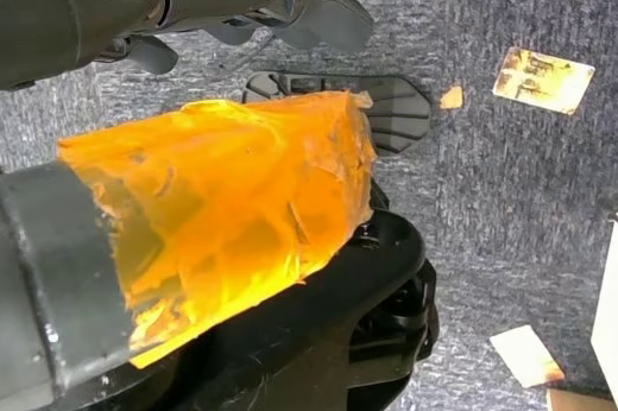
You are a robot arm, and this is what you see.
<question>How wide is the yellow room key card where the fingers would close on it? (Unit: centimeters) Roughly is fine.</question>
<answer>6</answer>
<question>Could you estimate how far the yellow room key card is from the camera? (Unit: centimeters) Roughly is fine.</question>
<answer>56</answer>
